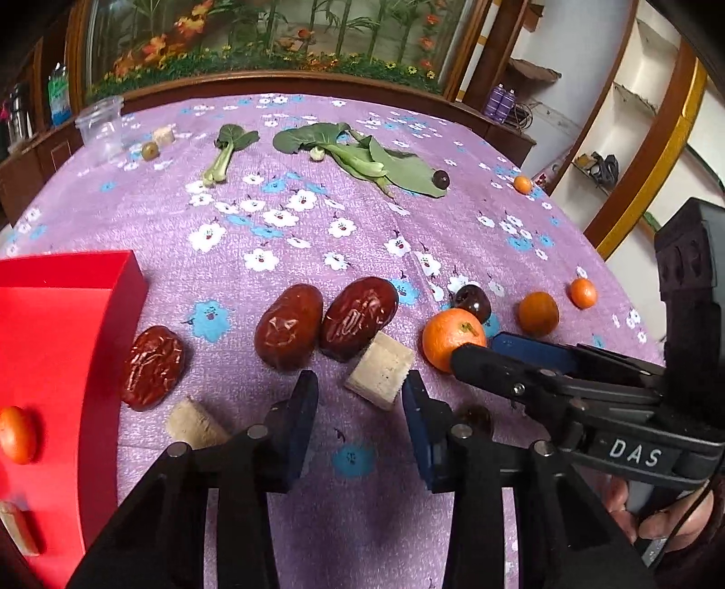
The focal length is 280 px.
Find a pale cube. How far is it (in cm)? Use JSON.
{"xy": [381, 369], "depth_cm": 12.4}
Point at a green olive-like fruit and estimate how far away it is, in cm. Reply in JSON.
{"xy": [150, 151], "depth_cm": 22.1}
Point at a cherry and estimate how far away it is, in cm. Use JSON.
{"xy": [441, 179], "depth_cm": 29.4}
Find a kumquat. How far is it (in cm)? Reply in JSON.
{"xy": [522, 184], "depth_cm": 37.9}
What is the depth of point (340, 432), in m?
0.123
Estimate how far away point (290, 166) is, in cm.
25.7
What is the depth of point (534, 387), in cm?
9.1
